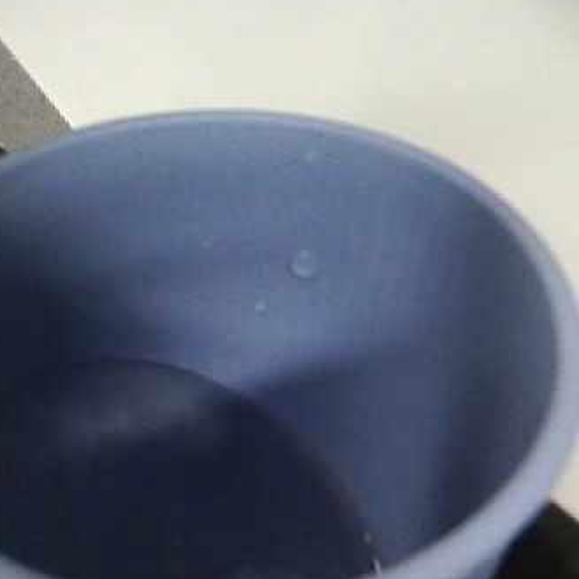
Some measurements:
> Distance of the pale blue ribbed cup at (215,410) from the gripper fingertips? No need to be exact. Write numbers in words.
Three centimetres
